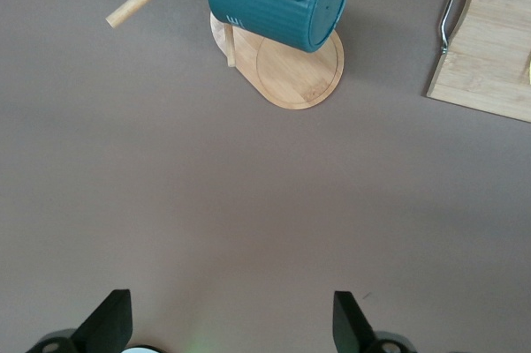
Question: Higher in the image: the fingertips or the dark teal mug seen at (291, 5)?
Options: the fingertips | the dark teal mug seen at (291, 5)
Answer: the dark teal mug seen at (291, 5)

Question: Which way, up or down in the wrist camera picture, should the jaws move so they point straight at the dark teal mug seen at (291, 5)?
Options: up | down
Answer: up

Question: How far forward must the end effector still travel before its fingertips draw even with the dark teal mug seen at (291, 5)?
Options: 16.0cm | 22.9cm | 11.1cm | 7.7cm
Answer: 11.1cm

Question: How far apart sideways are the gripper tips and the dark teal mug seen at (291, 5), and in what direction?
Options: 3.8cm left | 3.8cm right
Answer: 3.8cm right

